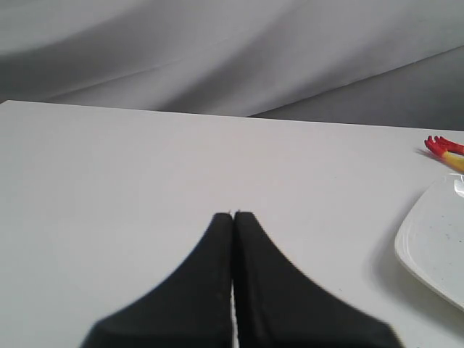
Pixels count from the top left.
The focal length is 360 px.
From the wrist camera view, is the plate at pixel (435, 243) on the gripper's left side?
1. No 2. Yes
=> 1
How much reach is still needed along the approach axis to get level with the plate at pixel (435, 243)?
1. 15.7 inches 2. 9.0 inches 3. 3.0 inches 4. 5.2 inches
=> 2
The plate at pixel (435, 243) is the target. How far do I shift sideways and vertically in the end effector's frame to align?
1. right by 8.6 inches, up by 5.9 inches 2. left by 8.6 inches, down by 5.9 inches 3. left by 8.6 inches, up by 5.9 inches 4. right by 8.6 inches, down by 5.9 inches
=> 4
